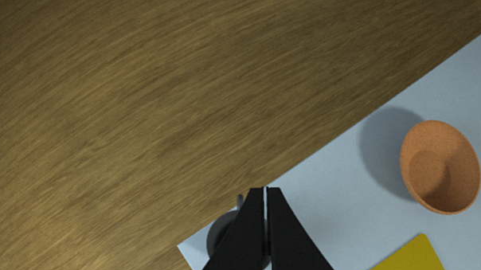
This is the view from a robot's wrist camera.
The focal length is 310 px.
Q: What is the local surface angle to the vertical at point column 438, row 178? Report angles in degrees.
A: 90
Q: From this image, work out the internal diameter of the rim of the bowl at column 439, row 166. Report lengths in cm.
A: 17.2
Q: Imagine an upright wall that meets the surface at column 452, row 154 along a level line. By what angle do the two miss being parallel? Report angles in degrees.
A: 47
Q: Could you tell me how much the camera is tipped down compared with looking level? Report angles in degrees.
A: 64
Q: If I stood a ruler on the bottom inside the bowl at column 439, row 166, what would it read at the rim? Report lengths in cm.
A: 5.0
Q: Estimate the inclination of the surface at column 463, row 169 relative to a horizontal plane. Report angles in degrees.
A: 47
